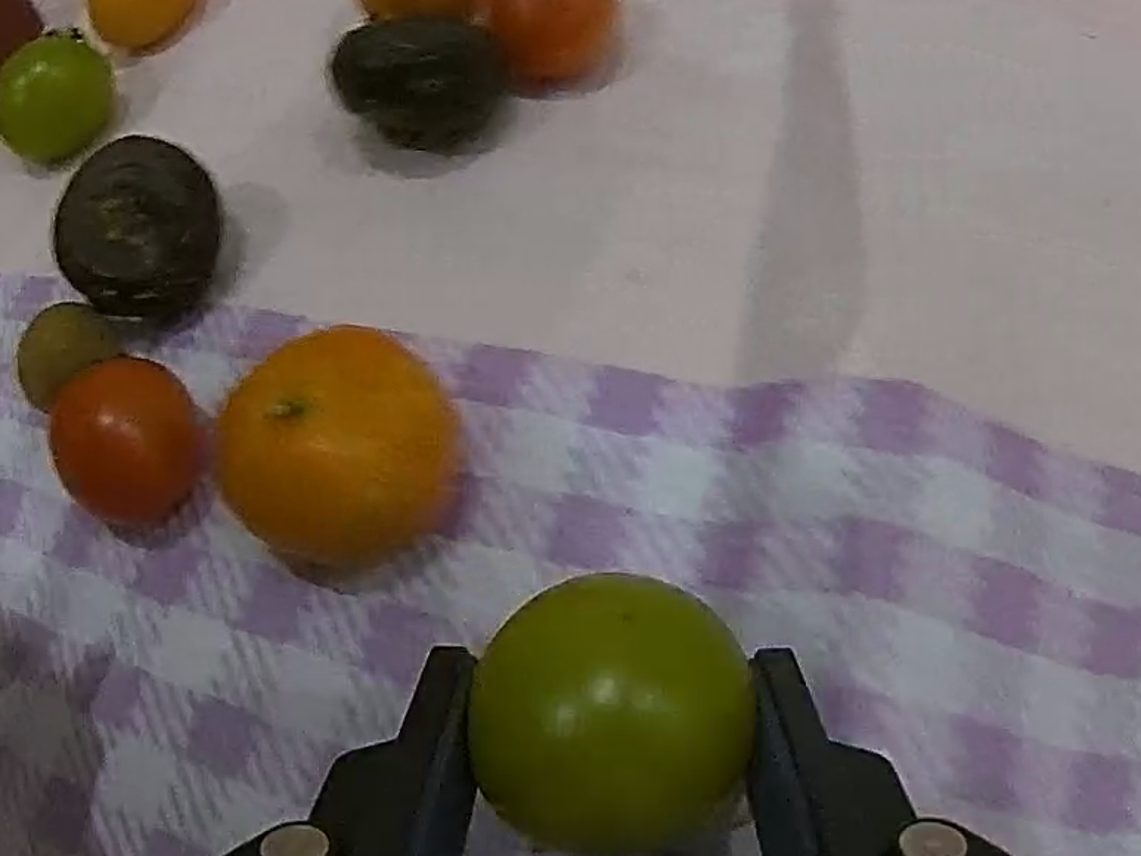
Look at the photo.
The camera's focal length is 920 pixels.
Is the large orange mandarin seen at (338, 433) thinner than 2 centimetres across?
no

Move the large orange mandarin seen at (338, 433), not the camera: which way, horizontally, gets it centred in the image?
right

